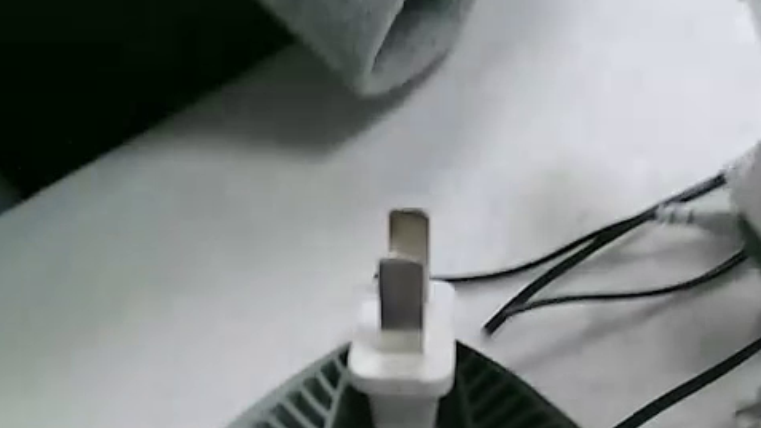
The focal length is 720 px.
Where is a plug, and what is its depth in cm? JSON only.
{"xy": [402, 355], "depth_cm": 11.4}
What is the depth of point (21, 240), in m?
0.35
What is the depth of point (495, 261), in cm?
29.6
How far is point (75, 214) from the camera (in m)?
0.35
